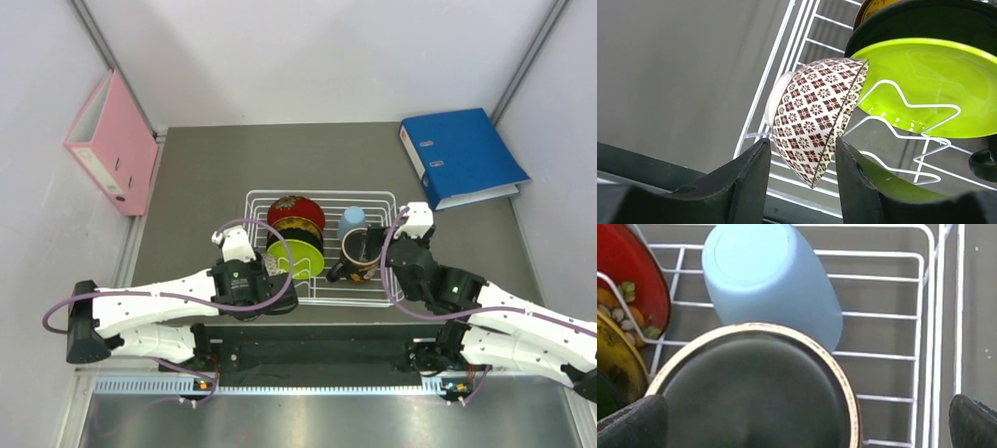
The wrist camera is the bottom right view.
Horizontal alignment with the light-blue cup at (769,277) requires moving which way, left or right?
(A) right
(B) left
(B) left
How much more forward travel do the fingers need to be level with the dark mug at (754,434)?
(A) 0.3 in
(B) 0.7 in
(B) 0.7 in
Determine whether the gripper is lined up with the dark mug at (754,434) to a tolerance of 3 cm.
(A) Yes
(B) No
(B) No
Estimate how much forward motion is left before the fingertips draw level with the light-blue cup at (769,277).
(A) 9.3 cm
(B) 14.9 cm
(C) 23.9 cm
(A) 9.3 cm
